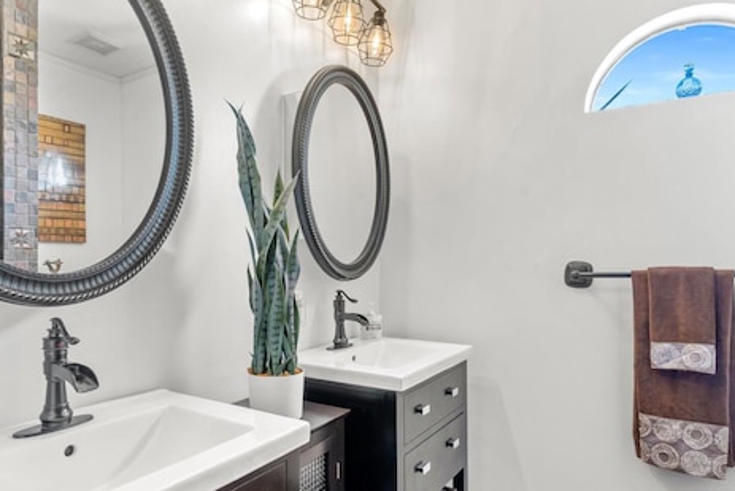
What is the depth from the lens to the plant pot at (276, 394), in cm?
125.9
